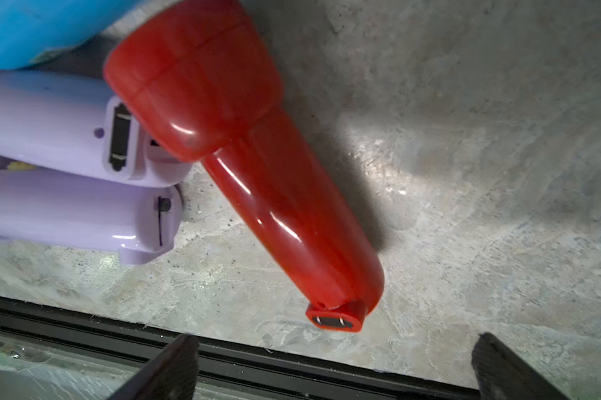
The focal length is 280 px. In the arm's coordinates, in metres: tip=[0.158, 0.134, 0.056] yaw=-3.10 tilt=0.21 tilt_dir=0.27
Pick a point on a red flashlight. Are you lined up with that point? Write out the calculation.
Red flashlight: pixel (251, 159)
Where the gripper would land: (341, 302)
Offset right in the picture ≈ -0.031 m
Offset up in the picture ≈ 0.053 m
Picture right, in the arm's axes = (cos(yaw), sin(yaw)) = (cos(-3.10), sin(-3.10)) = (-0.999, -0.042)
Picture up, in the arm's axes = (-sin(yaw), cos(yaw)) = (0.042, -0.999)
Move = offset right × picture right + offset up × picture up = -0.031 × (-0.999, -0.042) + 0.053 × (0.042, -0.999) = (0.033, -0.052) m
Target = tip + move = (0.158, 0.134) + (0.033, -0.052) = (0.191, 0.082) m
Distance to move = √(0.033² + (-0.052)²) = 0.062 m
Lined up (within 0.02 m)? 0.062 ≥ 0.02, so no
